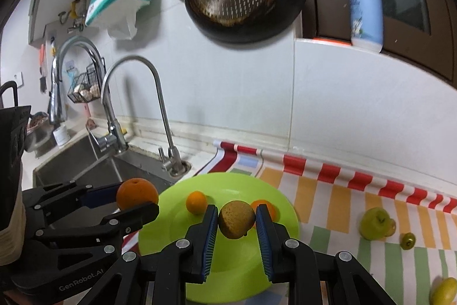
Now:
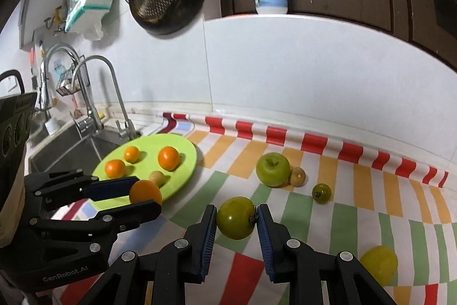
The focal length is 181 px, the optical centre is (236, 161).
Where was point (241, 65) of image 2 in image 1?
[335, 101]
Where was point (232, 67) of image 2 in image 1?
[324, 101]
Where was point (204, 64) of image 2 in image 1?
[288, 91]
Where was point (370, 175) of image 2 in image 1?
[429, 215]
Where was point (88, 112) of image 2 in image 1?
[110, 127]
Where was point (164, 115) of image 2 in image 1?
[222, 145]
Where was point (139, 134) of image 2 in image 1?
[186, 166]
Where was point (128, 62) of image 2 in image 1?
[169, 72]
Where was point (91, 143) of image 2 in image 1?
[111, 164]
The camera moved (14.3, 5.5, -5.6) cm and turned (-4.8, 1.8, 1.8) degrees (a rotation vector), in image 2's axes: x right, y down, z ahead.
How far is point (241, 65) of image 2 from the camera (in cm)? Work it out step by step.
In image 1: (335, 101)
Lens distortion: too large to triangulate
Depth by eye ≈ 30.5 cm
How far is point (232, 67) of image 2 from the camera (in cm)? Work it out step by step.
In image 1: (324, 101)
Lens distortion: too large to triangulate
Depth by eye ≈ 31.4 cm
